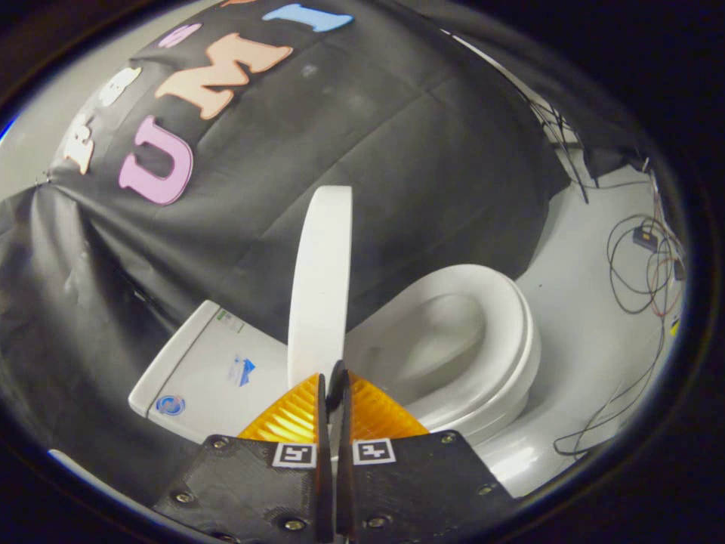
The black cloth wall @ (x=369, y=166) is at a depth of 0.59 m.
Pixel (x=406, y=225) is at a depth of 0.67 m.
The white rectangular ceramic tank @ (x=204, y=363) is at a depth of 0.36 m.
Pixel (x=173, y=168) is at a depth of 0.55 m.
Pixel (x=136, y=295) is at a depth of 0.60 m.
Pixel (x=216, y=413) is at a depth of 0.29 m.
